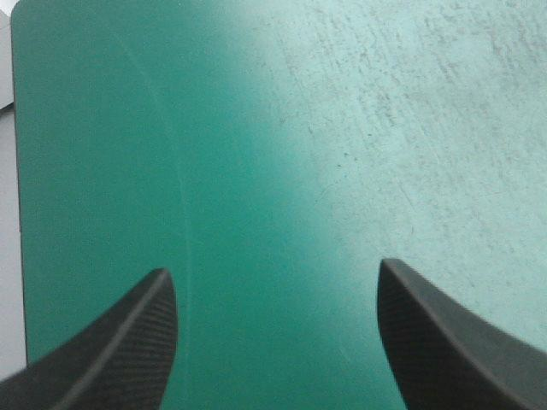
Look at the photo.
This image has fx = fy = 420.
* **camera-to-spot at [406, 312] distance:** 3.8 inches
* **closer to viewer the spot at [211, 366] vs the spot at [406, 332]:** The spot at [406, 332]
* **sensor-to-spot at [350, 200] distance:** 15.3 inches
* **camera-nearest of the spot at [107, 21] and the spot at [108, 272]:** The spot at [108, 272]
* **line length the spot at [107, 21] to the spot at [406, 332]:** 22.7 inches
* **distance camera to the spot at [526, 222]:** 13.4 inches
